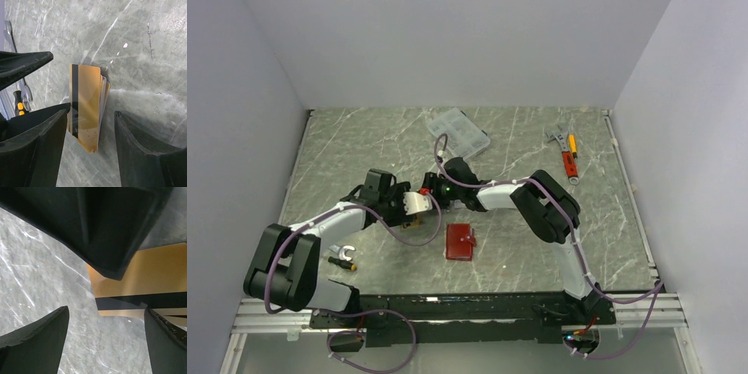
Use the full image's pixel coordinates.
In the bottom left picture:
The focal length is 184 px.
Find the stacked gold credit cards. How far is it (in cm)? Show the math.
Location: (147, 280)
Edge pixels: (140, 318), (149, 248)
Apparent size = √((149 − 140)² + (318 − 248)²) = 71 px
Physical size ≈ 6.0 cm
Distance = focal length × physical size / apparent size = 184 × 6.0 / 71 = 15.5 cm
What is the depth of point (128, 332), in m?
0.18
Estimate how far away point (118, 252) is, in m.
0.09
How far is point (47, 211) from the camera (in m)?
0.08
